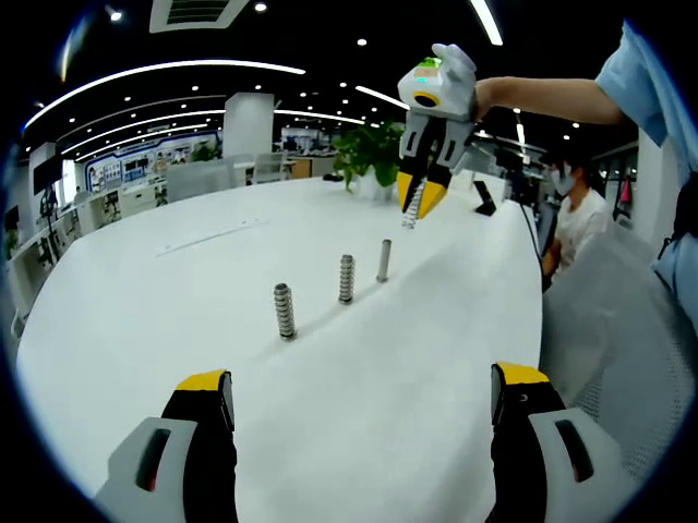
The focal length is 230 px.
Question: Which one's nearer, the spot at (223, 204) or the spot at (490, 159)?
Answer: the spot at (223, 204)

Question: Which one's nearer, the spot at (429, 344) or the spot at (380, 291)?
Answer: the spot at (429, 344)

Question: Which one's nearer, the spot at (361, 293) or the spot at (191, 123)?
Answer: the spot at (361, 293)

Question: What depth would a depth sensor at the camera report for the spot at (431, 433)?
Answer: 5.2in

